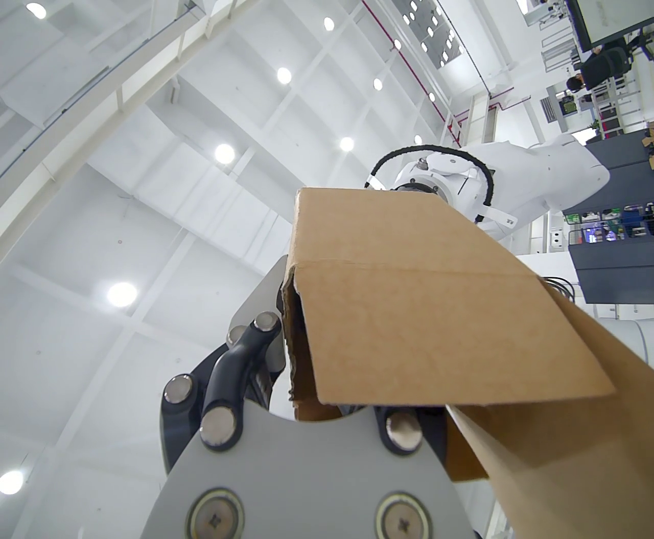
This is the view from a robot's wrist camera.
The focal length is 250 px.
Estimate how far from the lens the point at x=133, y=175 is. Answer in cm.
241 cm

Find the depth of the point at x=309, y=152. Answer in cm.
432 cm

What's the distance to the point at x=249, y=63 from the camera position (cm)?
369 cm

Between the point at x=97, y=328 and the point at x=328, y=178, which is at greater depth?
The point at x=328, y=178

what is distance of the point at x=240, y=88 to the camera
Answer in cm.
358 cm

